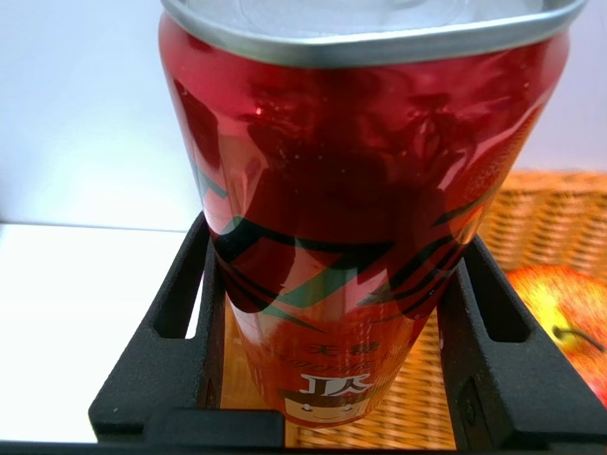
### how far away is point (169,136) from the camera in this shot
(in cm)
23.8cm from the camera.

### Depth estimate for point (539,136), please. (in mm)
Looks like 206mm.

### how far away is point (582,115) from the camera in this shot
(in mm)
Depth: 194mm.

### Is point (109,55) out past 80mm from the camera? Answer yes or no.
yes

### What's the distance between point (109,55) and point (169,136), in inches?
Approximately 2.2in.

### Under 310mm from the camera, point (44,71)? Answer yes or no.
yes

